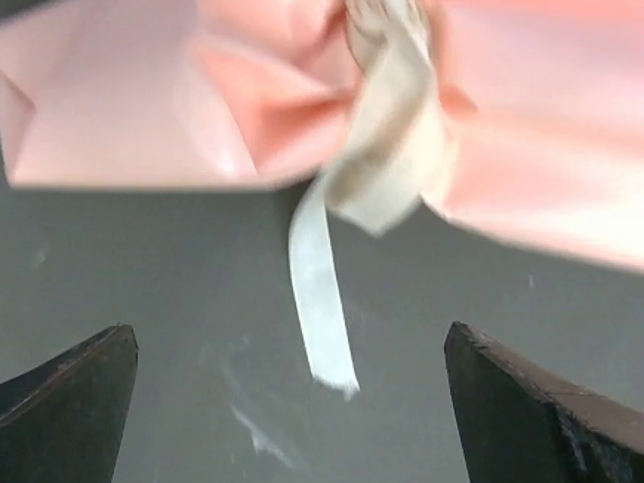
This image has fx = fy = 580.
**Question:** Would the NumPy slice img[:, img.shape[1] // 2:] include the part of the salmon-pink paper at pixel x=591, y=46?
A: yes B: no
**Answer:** A

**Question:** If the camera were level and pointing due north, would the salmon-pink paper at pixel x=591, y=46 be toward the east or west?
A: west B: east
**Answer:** B

